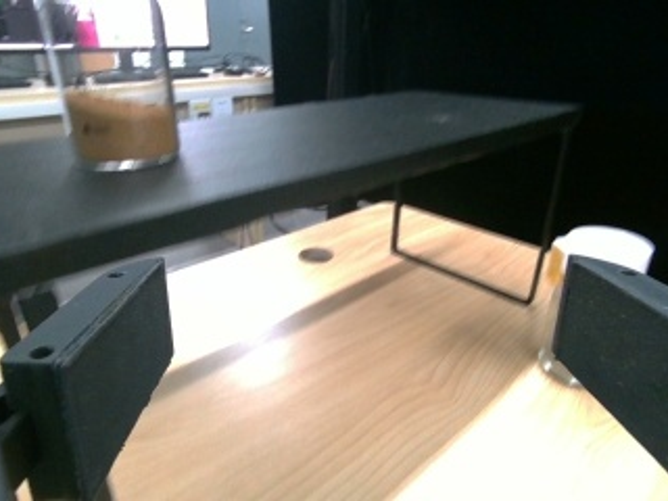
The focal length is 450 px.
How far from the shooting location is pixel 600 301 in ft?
0.288

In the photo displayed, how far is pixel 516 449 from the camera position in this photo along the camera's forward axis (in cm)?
34.0

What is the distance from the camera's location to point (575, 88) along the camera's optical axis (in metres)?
1.137

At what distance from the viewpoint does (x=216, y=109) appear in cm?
172.7

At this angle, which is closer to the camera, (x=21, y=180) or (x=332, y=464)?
(x=21, y=180)

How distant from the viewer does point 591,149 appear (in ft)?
3.751

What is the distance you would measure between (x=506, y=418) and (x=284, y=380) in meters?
0.187

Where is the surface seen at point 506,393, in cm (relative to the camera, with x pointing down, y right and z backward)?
(12.3, 14.8, -39.6)

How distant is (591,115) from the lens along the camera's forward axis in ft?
3.683

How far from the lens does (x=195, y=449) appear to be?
332 millimetres

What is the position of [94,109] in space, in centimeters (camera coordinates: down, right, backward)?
(-6.8, -11.6, -21.2)

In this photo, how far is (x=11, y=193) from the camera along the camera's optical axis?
189 millimetres

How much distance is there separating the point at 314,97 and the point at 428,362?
146.3 cm

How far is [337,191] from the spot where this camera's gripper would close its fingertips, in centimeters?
12.7

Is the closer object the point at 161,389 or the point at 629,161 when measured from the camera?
the point at 161,389

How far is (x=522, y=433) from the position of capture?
35.6cm

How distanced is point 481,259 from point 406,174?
41.1cm

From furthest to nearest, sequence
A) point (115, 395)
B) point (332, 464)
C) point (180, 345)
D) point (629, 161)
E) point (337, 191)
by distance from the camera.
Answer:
point (629, 161), point (180, 345), point (332, 464), point (337, 191), point (115, 395)

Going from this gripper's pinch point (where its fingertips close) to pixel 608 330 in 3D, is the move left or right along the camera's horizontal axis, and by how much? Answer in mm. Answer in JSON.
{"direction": "right", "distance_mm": 46}

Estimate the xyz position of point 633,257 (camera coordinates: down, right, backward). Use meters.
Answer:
(0.005, 0.224, -0.348)

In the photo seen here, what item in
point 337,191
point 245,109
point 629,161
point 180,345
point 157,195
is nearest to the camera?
point 157,195

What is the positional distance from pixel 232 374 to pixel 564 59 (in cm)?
114.0

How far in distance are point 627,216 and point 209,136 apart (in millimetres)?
1142

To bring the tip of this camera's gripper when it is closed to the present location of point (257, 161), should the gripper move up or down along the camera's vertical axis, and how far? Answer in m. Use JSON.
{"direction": "up", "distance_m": 0.055}

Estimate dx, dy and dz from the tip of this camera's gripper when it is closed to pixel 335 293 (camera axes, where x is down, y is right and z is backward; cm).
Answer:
(4.6, -0.4, -44.3)

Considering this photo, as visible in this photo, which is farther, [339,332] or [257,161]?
[339,332]

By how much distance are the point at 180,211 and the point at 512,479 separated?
29.0cm
